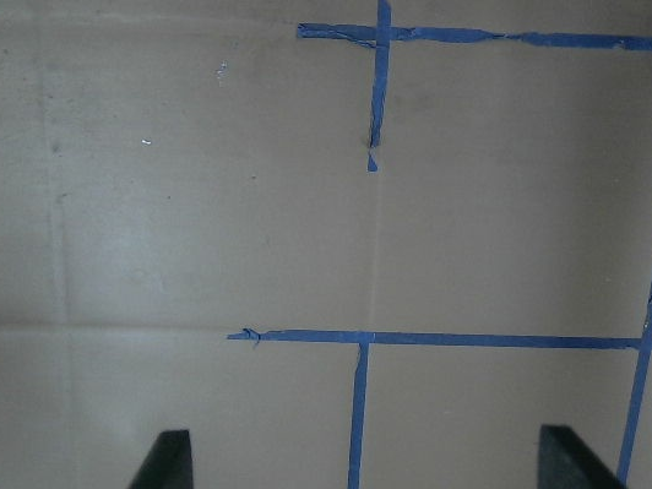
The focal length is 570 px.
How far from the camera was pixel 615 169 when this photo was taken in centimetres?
44.7

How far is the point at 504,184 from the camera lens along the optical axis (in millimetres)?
447

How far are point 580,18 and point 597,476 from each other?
0.391 meters

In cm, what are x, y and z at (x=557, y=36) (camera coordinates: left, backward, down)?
(-17.3, -42.1, -15.6)

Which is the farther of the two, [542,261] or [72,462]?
[72,462]

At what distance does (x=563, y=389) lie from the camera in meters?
0.493

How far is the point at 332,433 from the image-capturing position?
0.498m

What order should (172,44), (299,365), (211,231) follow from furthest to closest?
(299,365), (211,231), (172,44)

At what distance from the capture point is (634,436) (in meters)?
0.507

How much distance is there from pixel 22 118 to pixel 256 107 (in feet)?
0.577

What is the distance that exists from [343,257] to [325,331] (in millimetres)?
65

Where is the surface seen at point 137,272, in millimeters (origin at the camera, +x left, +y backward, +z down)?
(151, -456, 23)

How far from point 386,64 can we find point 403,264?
15.7 cm

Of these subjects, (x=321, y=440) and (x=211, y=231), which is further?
(x=321, y=440)

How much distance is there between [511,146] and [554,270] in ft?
0.360

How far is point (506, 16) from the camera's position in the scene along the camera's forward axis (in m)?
0.416

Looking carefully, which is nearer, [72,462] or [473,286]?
[473,286]

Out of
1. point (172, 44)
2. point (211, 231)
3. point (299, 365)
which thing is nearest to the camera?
point (172, 44)

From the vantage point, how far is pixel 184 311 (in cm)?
46.5

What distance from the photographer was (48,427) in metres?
0.488

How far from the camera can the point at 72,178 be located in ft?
1.427

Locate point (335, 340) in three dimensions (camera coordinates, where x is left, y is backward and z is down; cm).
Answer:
(-0.8, -47.6, 8.0)

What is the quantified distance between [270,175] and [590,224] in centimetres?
26.0
